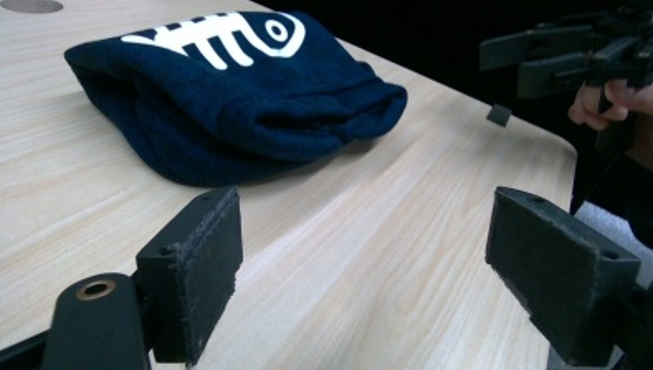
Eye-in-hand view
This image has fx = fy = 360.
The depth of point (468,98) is 0.400 m.
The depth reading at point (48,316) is 0.145 m.
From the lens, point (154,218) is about 0.191 m away.
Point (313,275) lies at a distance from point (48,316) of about 0.112 m.
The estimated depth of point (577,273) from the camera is 0.067 m.
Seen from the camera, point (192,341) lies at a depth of 0.068 m.
